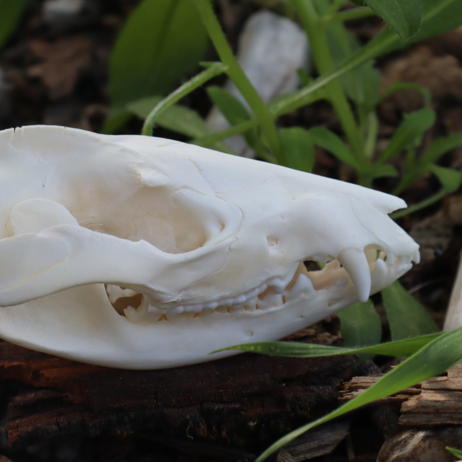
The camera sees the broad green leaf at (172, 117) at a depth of 23.4 cm.
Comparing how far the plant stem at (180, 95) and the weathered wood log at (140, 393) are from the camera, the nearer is the weathered wood log.
